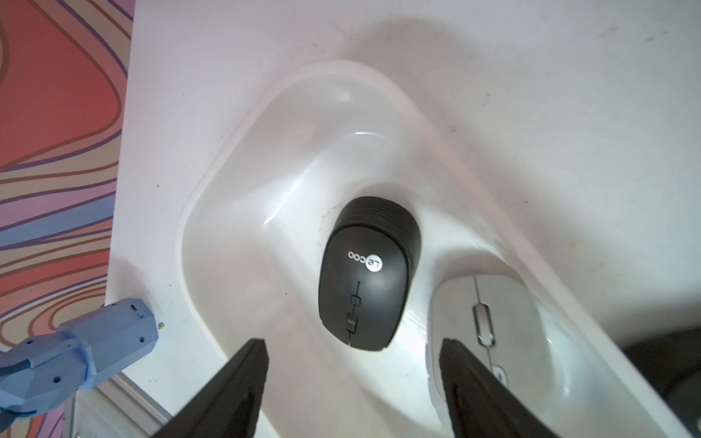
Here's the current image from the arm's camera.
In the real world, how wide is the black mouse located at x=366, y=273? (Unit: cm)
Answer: Maybe 5.8 cm.
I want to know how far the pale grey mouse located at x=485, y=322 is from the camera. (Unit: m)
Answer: Around 0.129 m.
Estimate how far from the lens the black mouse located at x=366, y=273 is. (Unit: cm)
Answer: The camera is 14.8 cm from the black mouse located at x=366, y=273.
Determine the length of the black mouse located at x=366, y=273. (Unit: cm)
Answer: About 9.3 cm, I think.
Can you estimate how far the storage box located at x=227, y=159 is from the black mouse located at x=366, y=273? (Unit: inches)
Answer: Approximately 3.9 in.
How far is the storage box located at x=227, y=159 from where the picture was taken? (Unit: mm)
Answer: The storage box located at x=227, y=159 sits about 134 mm away.
